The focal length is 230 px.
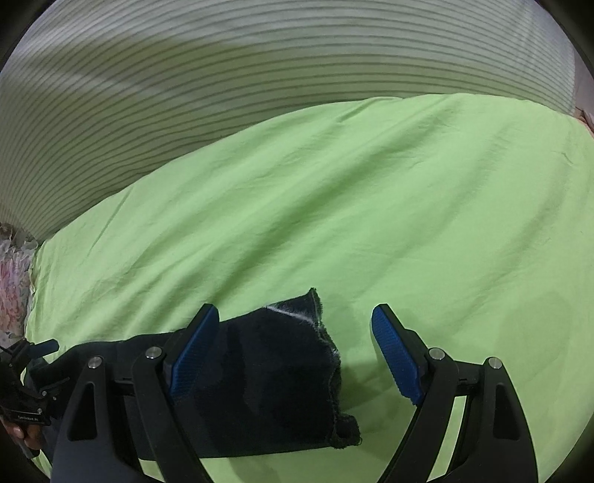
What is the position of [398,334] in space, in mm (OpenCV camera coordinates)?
(45, 40, 87)

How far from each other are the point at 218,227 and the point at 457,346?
193mm

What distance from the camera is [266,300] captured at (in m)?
0.15

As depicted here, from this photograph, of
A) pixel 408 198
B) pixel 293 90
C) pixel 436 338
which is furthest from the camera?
pixel 293 90

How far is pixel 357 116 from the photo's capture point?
188 millimetres

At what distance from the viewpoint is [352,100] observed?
200 mm

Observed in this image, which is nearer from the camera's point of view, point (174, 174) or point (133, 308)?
point (133, 308)

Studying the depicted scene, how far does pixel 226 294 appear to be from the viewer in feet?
0.51

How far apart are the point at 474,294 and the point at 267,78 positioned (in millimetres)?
247

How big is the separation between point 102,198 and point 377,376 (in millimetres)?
376

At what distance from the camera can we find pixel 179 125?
193 millimetres

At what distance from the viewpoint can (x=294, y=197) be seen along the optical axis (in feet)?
0.56

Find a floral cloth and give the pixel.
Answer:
[13, 282]

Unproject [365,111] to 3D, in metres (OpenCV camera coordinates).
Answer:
(0.070, -0.129, 0.189)

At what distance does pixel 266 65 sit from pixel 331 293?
0.20m

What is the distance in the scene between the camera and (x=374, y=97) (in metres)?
0.20

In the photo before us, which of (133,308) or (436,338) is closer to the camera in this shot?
(436,338)

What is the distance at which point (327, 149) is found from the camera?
0.591 feet
